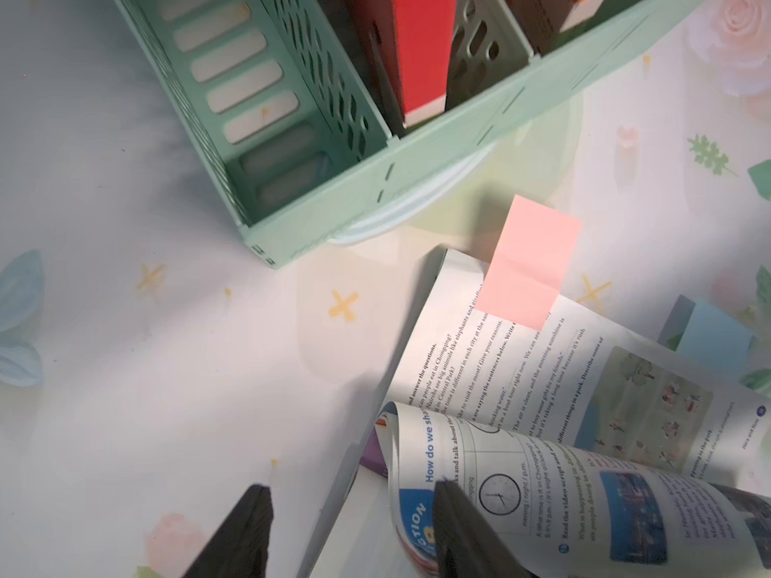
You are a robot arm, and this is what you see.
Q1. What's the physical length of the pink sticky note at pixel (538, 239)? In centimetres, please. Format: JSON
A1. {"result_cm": 8}

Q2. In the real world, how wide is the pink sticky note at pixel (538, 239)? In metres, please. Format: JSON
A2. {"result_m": 0.05}

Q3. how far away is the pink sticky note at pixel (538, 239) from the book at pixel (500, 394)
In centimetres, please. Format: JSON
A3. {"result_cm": 11}

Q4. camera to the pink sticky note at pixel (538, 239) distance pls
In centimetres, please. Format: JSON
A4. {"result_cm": 25}

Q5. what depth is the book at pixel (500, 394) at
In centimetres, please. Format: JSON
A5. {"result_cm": 25}

